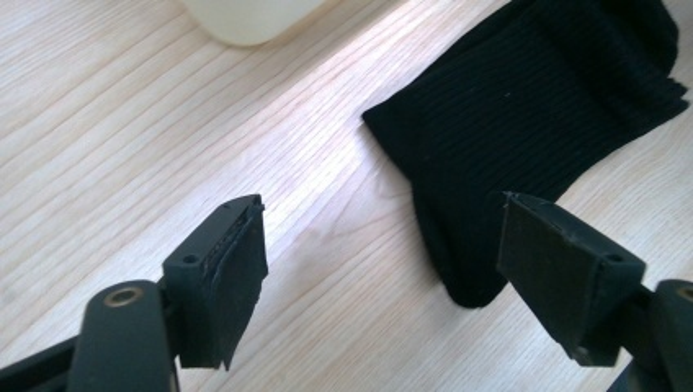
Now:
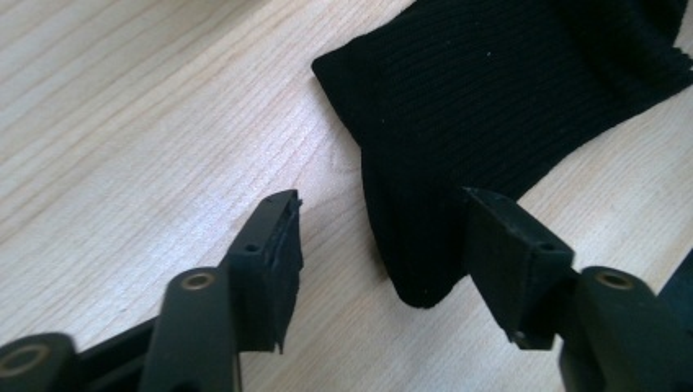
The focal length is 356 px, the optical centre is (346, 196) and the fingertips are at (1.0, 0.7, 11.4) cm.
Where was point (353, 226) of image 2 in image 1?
[397, 241]
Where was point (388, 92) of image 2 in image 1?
[425, 133]
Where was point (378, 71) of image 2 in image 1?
[418, 118]
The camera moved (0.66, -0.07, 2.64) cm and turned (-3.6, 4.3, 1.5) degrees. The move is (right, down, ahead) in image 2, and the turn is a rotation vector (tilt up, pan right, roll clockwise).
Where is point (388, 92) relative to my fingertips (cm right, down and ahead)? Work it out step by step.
Same point in image 1: (425, 133)
Lens distortion: small
With the camera's turn undone = (425, 133) rotated by (3.6, -4.3, -1.5) degrees = (396, 109)
Disparity in y = 109 - 92 = 17 px
Pixels from centre = 109 - 196 = -87 px
Depth = (focal length * move down - pixels from centre * move ahead) / disparity = (356 * (-0.07) - (-87) * 2.64) / 17 = (-24.92 - (-229.68)) / 17 = 204.76 / 17 = 12.0 cm
Right of the camera = (x - centre x) * depth / focal length = (388 - 346) * 12.0 / 356 = 1.4 cm
Down from the camera = (y - centre y) * depth / focal length = (92 - 196) * 12.0 / 356 = -3.5 cm
Offset = (right, down, depth) - fingertips = (1.4, -3.5, 12.0) - (1.0, 0.7, 11.4) = (0.4, -4.2, 0.6) cm
Between the fingers? no
